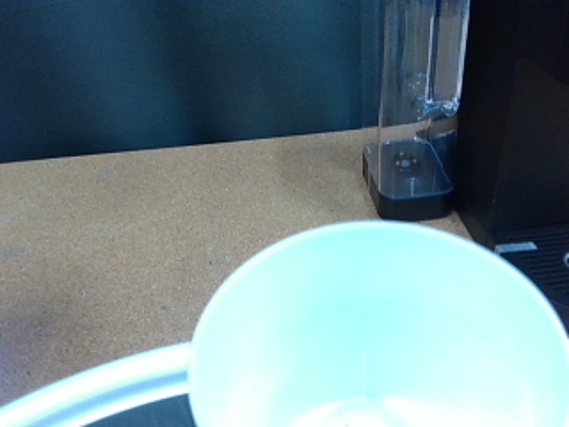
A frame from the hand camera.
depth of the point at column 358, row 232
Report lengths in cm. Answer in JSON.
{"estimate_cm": 13.5}
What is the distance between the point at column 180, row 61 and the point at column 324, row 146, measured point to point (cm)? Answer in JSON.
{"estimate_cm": 20.6}
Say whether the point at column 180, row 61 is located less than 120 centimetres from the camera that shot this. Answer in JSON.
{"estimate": true}
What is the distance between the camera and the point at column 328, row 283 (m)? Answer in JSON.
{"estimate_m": 0.142}
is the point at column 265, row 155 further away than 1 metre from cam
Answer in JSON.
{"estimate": false}
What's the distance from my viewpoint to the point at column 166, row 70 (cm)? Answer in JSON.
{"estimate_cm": 67.4}
